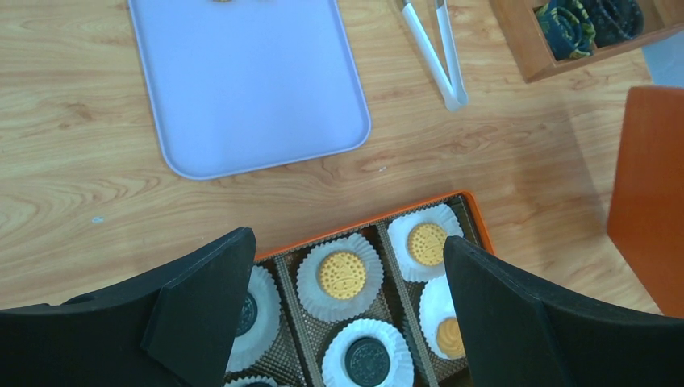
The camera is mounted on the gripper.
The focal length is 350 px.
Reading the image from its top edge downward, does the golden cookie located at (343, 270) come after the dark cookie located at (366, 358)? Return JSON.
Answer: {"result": "no"}
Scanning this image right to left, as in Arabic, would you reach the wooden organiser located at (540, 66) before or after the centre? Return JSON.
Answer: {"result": "before"}
